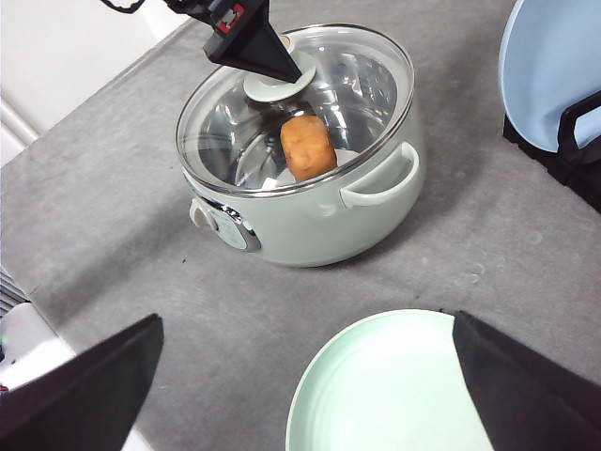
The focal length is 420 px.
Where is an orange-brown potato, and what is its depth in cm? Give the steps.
Location: (307, 146)
Opposite edges: (284, 153), (329, 138)
Size in the image = sqrt((329 - 284)^2 + (153 - 138)^2) = 47 px
Actual size ≈ 4.9 cm
Distance from the camera = focal length * actual size / size in the image = 420 * 4.9 / 47 = 43.8 cm
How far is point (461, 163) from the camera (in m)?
0.483
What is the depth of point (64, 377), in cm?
8.6
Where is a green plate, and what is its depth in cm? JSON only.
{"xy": [382, 389], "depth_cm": 35.8}
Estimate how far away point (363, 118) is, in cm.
47.5
